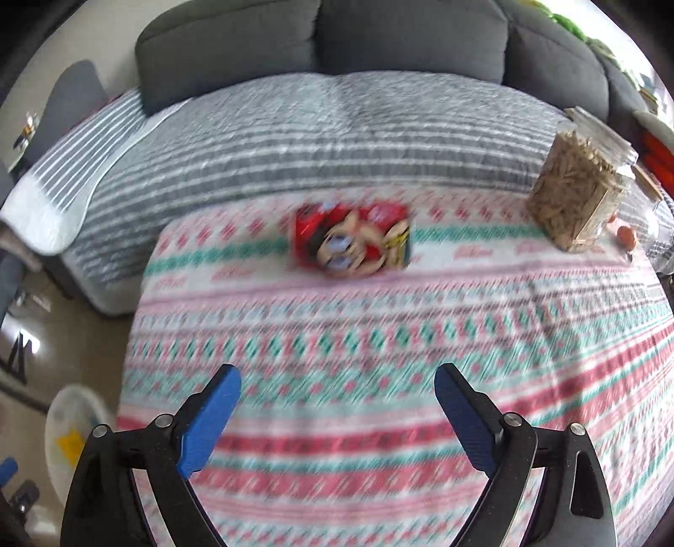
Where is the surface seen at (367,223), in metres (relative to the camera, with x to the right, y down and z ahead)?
(0.019, -0.048, 0.169)

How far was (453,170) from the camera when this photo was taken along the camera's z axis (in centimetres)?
24.9

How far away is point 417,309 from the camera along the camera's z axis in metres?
0.183

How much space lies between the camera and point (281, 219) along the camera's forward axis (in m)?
0.230

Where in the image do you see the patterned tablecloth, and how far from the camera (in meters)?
[379, 328], 0.177 meters

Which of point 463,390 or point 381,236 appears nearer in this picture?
point 463,390

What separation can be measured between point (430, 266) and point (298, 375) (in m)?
0.132

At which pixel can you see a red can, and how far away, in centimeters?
(350, 242), 17.1 centimeters

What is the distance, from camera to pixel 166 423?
6.5cm

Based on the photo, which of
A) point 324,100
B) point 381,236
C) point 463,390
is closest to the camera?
point 463,390

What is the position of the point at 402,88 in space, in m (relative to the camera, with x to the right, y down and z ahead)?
(0.122, -0.398, 0.370)

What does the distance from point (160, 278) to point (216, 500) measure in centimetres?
20.4

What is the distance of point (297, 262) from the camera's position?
8.30 inches

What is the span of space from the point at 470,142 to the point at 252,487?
15.33 inches

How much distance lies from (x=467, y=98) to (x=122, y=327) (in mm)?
1012

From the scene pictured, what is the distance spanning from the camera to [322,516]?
0.371 ft

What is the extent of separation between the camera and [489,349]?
16.1cm

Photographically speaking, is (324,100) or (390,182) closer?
(390,182)

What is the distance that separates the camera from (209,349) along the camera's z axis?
17.5cm
